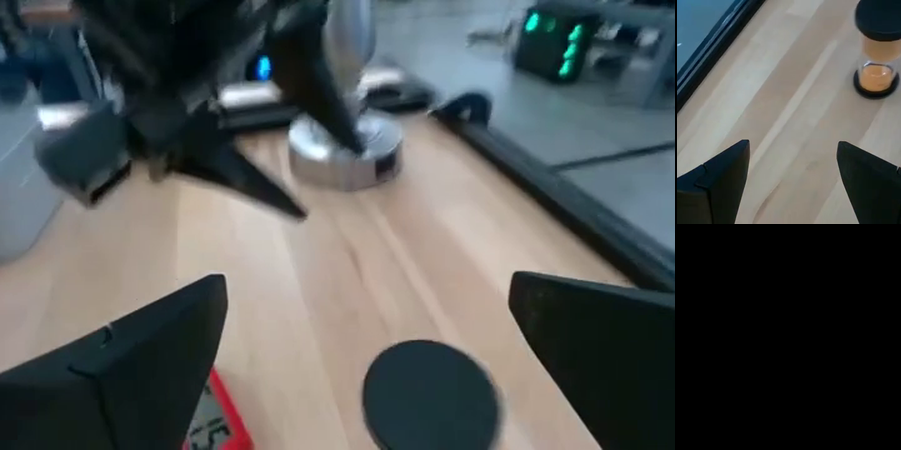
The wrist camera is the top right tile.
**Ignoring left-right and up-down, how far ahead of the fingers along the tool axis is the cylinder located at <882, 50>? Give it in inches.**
approximately 2.6 in

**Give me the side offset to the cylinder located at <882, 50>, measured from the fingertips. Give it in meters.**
0.073 m to the right

